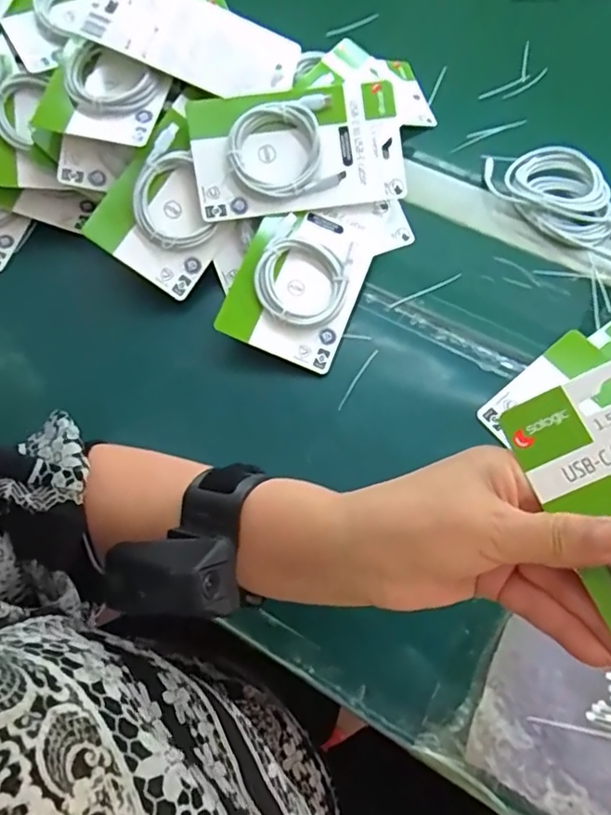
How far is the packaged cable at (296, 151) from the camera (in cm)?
49.9
